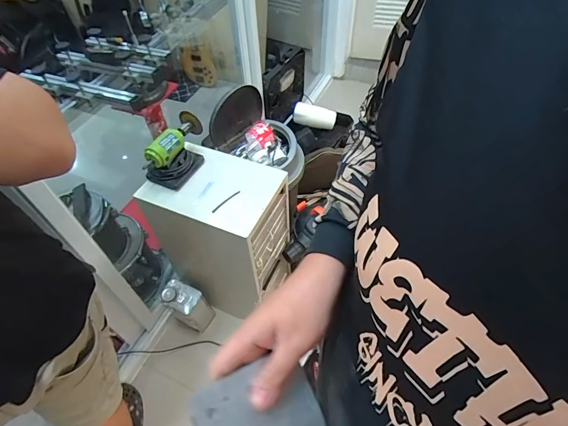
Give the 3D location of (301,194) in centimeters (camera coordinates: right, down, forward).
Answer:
(9.3, -9.8, 180.4)

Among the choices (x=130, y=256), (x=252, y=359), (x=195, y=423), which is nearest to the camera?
(x=195, y=423)

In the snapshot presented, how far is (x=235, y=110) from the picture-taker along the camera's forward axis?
127.7 centimetres

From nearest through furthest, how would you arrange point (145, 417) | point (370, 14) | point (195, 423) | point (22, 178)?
1. point (195, 423)
2. point (22, 178)
3. point (145, 417)
4. point (370, 14)

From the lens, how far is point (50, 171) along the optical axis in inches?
20.04

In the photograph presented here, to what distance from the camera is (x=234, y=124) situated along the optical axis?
1.347 m

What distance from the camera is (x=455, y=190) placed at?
203mm

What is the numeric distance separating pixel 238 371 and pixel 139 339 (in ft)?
4.208

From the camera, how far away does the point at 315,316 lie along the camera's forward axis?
32.2cm

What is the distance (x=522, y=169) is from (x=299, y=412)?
287mm

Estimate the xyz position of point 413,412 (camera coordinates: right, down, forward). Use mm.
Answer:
(92, 142, 243)

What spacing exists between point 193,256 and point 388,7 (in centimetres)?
213.9

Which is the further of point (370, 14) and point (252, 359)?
point (370, 14)

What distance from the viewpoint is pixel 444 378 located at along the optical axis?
0.220 m

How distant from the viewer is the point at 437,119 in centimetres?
21.3

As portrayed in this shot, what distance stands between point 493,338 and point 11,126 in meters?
0.553

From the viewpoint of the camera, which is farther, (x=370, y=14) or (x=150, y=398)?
(x=370, y=14)

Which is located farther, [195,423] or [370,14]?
[370,14]

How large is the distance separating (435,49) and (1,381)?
2.390 ft

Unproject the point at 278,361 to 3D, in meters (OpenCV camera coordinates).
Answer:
(-0.005, 0.134, 0.309)

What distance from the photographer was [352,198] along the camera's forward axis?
39.5cm

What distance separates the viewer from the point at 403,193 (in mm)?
236

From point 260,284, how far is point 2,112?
935 mm
